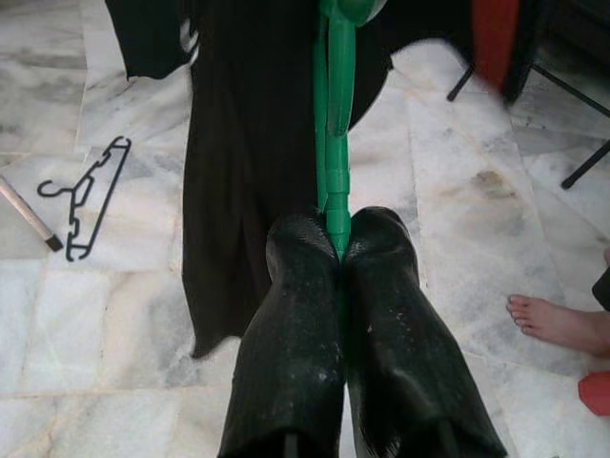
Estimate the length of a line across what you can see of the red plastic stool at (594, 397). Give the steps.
Actual size ≈ 7.5 cm
Opposite edges: (594, 373), (594, 413)
Apparent size = 413 - 373 = 40 px
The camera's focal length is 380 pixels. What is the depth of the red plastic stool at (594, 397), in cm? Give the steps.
Depth = focal length * actual size / apparent size = 380 * 7.5 / 40 = 71.2 cm
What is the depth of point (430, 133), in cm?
106.9
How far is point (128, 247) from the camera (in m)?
0.850
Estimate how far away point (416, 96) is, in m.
1.140
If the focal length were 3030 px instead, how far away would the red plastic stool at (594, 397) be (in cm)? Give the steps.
Depth = focal length * actual size / apparent size = 3030 * 7.5 / 40 = 568.1 cm
